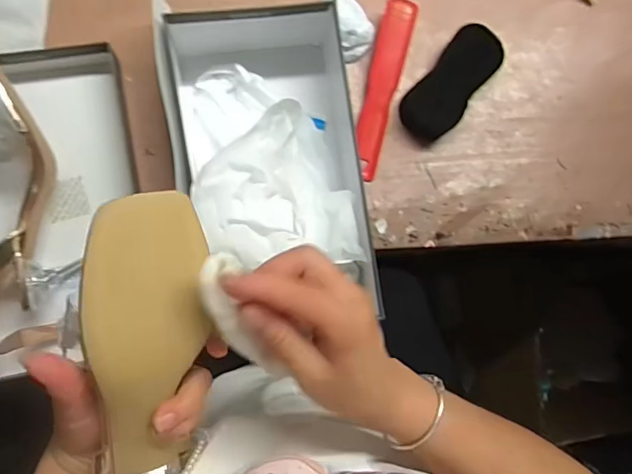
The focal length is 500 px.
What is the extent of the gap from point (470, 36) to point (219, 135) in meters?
0.29

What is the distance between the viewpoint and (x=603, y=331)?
1.17 meters

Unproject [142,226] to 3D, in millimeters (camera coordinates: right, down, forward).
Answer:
(-106, -6, 304)

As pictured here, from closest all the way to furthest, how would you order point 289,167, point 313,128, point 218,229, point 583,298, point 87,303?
point 87,303
point 218,229
point 289,167
point 313,128
point 583,298

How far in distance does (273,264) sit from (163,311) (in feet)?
0.25

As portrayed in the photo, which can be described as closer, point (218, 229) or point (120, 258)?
point (120, 258)

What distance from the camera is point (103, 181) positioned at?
1.696 feet

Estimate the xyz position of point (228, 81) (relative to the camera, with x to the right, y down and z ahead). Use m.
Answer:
(-0.091, -0.159, 0.524)

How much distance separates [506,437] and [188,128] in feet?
1.34

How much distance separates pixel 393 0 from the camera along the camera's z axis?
0.54 m

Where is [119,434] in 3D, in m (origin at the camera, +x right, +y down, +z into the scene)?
(-0.124, 0.125, 0.306)

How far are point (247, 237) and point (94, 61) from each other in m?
0.23

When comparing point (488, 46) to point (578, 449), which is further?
point (578, 449)

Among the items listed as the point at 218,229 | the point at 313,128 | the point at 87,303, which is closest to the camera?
the point at 87,303

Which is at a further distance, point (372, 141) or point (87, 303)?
point (372, 141)

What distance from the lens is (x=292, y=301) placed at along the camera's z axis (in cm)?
28.0

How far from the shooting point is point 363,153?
0.54 metres

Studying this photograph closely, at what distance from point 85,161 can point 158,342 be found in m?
0.29

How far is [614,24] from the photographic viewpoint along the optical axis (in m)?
0.58

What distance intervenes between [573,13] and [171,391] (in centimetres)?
59.2

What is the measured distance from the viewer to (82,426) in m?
0.30

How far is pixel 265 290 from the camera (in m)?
0.28

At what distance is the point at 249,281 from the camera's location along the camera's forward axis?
27.9 centimetres
